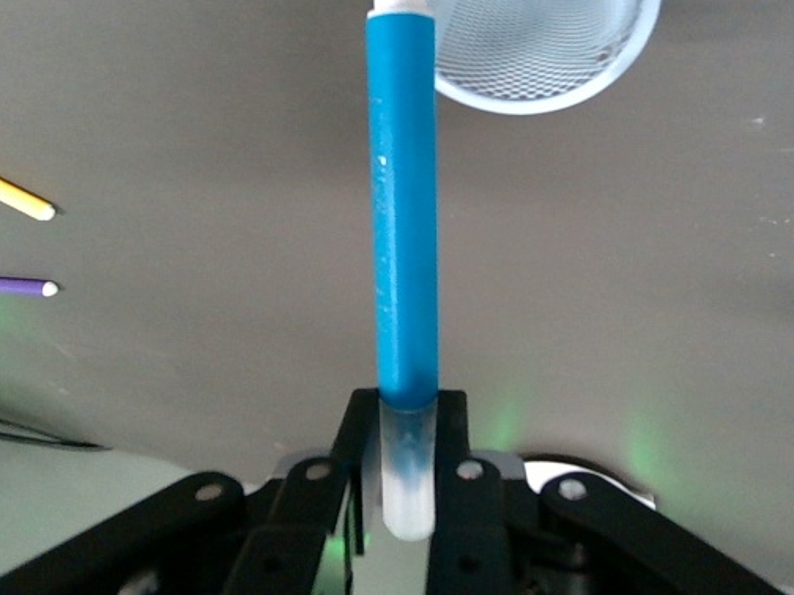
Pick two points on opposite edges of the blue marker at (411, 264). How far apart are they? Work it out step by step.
Physical size ≈ 1.4 cm
Edges: (375, 265), (437, 264)
Apparent size = √((437 - 375)² + (265 - 264)²) = 62 px
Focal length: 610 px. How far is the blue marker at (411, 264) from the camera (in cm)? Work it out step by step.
Distance = focal length × physical size / apparent size = 610 × 1.4 / 62 = 13.8 cm
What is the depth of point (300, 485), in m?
0.11
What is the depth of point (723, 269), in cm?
39.0
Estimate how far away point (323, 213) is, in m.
0.45
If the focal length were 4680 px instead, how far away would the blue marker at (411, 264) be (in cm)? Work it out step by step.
Distance = focal length × physical size / apparent size = 4680 × 1.4 / 62 = 105.7 cm
